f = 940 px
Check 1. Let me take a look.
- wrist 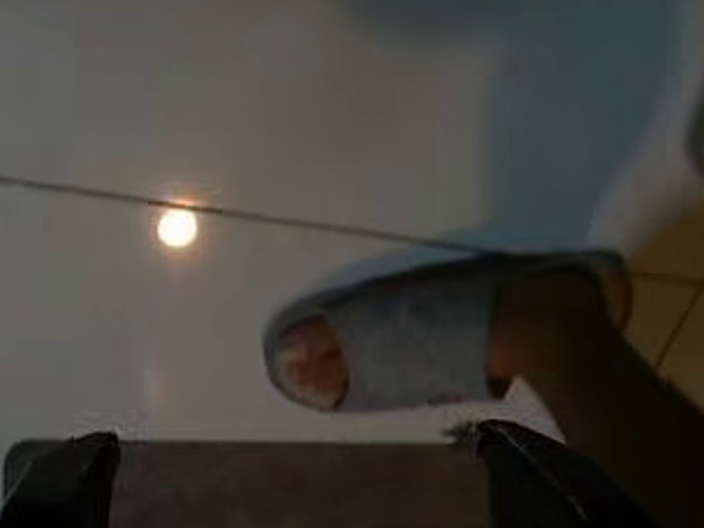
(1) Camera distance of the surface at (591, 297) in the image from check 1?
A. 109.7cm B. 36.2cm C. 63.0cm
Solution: C.
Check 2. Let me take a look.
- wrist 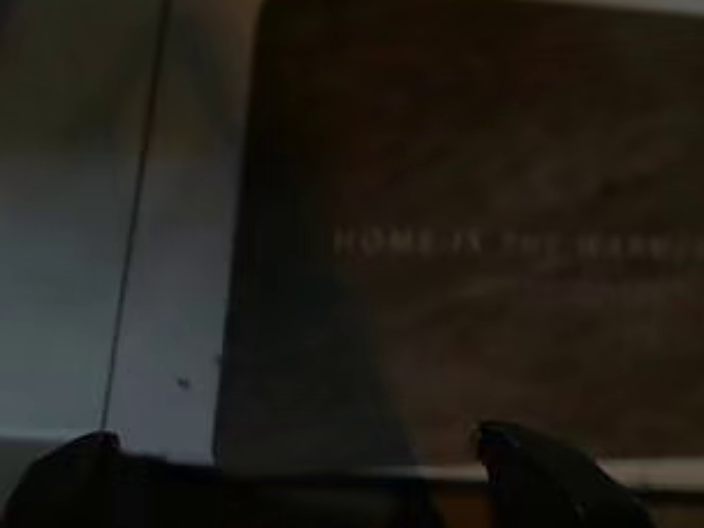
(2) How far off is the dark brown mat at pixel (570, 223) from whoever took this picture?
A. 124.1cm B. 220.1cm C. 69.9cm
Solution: C.
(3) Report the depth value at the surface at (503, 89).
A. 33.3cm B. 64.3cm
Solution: B.
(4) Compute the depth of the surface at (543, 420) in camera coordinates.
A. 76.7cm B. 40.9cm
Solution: A.
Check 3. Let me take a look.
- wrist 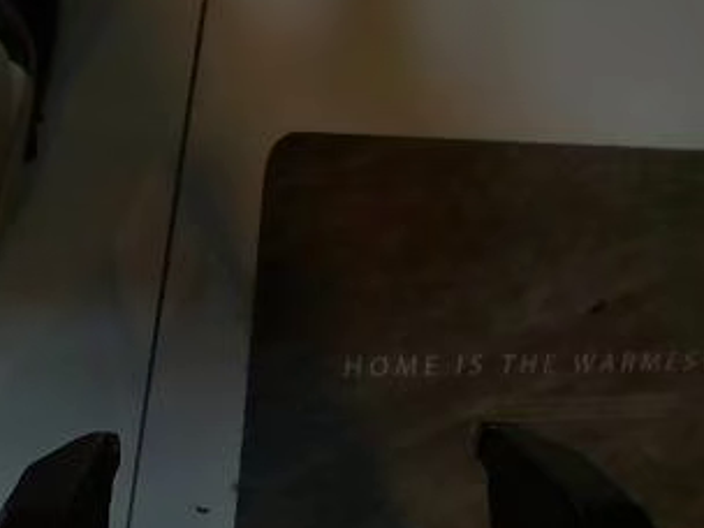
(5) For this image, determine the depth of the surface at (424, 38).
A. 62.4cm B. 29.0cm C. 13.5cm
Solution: A.
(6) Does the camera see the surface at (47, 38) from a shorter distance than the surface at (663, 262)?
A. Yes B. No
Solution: A.
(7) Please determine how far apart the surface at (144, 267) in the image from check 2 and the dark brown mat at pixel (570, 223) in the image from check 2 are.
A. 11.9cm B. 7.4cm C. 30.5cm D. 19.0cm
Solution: C.
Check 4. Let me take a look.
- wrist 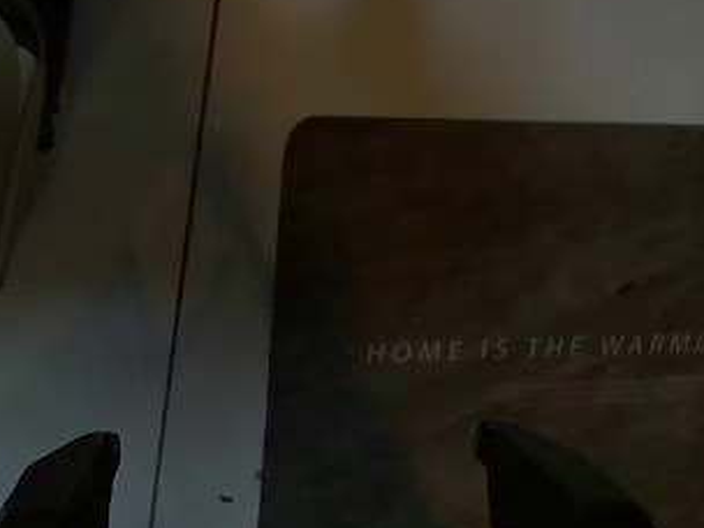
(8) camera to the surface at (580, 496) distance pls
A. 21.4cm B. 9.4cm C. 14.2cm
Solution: B.
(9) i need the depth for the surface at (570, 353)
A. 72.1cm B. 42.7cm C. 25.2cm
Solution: A.
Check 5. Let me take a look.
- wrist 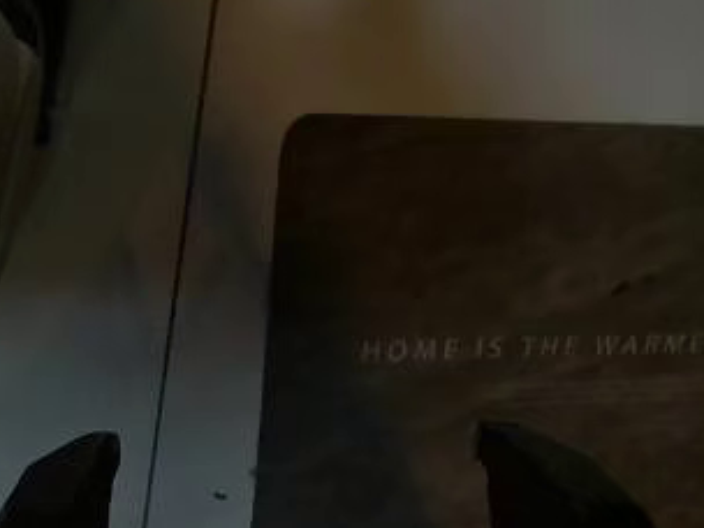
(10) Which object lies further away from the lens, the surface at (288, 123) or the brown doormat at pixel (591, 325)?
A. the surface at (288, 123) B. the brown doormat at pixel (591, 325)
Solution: B.
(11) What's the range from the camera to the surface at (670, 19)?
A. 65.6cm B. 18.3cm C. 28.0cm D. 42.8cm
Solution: A.
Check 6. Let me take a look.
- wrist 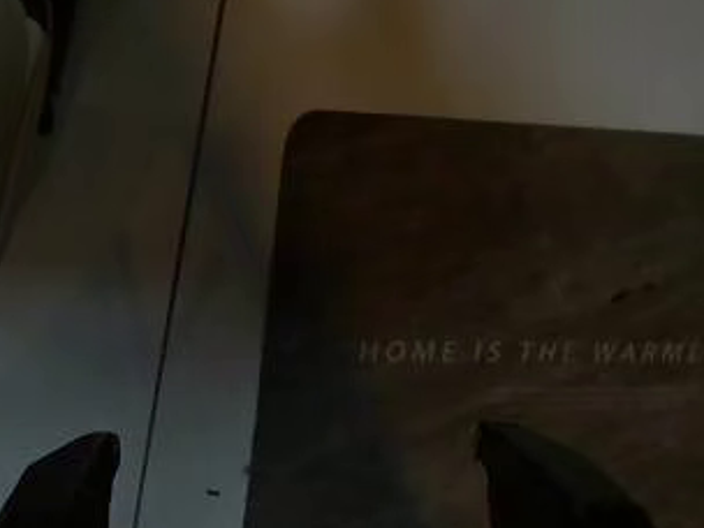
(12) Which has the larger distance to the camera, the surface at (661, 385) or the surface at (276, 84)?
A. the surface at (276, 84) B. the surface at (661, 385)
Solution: B.
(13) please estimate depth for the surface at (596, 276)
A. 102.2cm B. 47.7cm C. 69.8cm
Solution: C.
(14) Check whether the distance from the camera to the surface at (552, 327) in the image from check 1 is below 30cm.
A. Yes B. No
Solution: B.
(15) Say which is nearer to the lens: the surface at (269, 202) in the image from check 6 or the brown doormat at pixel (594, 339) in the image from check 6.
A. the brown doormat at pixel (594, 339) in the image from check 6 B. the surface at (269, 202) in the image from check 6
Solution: B.
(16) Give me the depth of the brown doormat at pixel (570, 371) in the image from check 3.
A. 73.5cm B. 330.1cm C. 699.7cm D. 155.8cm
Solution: A.
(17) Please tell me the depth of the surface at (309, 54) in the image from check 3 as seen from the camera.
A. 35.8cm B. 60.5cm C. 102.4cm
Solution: B.
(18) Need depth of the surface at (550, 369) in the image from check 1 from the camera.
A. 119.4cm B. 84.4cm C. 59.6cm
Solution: C.
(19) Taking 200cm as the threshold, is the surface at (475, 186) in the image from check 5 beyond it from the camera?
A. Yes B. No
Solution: B.
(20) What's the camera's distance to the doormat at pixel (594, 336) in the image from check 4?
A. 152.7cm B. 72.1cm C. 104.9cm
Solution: B.
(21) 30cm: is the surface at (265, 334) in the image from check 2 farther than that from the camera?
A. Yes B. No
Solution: A.
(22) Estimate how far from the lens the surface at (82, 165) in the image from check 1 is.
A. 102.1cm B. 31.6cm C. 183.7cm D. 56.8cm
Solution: D.
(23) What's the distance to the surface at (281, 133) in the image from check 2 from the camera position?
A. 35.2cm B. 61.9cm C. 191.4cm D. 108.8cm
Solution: B.
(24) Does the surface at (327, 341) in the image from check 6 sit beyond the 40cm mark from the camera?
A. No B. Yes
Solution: B.
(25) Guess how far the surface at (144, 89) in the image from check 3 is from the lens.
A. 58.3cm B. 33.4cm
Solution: A.
